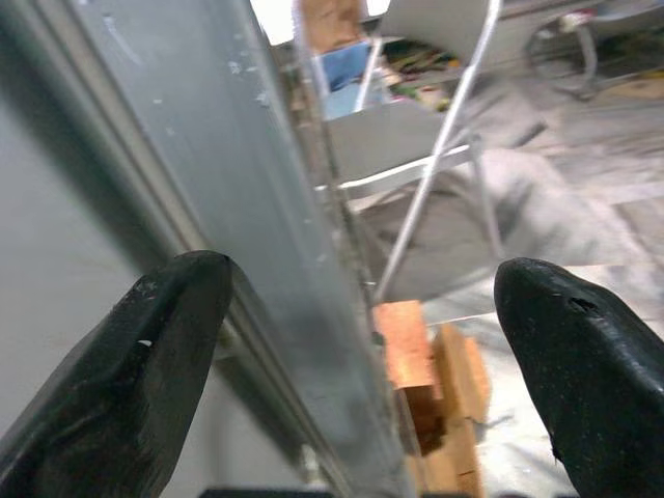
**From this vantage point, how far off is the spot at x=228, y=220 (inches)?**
Its depth is about 4.0 in.

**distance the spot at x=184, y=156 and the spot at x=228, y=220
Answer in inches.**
roughly 0.7 in

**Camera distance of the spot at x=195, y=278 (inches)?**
Around 3.2 in.

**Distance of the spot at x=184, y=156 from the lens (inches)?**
About 3.7 in from the camera.

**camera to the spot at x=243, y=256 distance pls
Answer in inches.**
Maybe 4.3 in.

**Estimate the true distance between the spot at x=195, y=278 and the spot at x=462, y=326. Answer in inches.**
~38.8 in

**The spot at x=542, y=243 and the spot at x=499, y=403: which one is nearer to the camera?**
The spot at x=499, y=403 is in front.

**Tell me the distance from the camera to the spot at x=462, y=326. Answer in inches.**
It's roughly 39.2 in from the lens.

